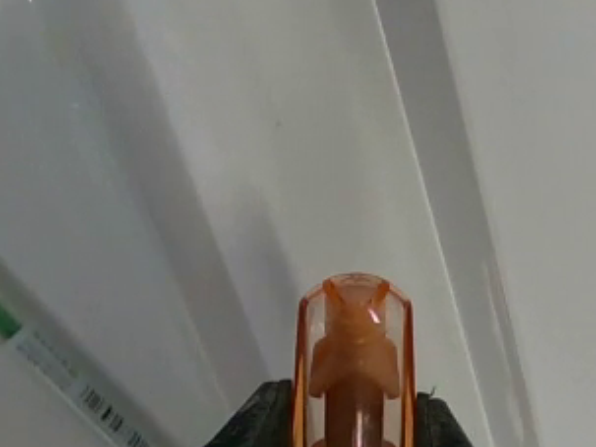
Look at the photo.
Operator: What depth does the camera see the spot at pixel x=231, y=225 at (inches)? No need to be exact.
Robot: I'd estimate 8 inches.
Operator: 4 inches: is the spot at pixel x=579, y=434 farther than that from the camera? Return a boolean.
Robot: true
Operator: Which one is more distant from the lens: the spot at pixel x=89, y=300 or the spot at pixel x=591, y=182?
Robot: Probably the spot at pixel x=591, y=182.
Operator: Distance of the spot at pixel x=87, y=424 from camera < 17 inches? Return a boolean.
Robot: true
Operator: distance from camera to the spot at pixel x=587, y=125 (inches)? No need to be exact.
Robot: About 9 inches from the camera.
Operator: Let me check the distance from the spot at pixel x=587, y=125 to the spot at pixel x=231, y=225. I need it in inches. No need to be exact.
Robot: approx 5 inches
